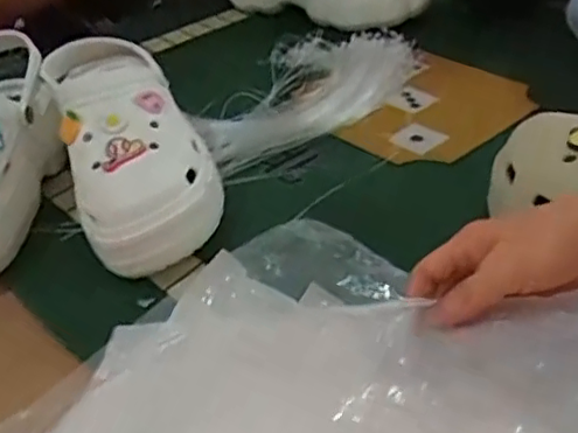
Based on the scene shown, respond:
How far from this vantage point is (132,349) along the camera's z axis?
429 millimetres

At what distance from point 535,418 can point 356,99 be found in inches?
19.40

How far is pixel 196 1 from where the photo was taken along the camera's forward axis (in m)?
1.159

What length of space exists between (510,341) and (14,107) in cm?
46.7

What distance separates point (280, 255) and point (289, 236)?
0.70 inches

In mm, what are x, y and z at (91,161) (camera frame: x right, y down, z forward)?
(-151, -42, 545)

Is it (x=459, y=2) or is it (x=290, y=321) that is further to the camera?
(x=459, y=2)

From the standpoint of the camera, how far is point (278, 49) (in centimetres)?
83.6

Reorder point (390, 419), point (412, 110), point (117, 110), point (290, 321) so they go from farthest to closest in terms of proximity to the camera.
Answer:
point (412, 110)
point (117, 110)
point (290, 321)
point (390, 419)

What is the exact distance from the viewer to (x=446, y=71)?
80.7cm

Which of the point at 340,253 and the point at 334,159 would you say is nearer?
the point at 340,253

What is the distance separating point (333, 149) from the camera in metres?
0.680

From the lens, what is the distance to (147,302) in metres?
0.536

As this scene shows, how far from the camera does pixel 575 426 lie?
1.092 feet

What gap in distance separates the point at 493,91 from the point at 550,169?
29.8 centimetres

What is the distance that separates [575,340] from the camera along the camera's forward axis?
36.5cm

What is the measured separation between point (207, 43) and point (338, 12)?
17.6cm

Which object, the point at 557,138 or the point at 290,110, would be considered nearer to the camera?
the point at 557,138

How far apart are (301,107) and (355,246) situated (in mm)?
233

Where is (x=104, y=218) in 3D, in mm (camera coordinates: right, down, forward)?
(-136, 2, 522)

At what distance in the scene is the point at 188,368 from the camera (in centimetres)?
39.1

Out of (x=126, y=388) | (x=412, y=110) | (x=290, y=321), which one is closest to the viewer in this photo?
(x=126, y=388)

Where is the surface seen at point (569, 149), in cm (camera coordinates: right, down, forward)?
(19.6, -4.6, 48.9)
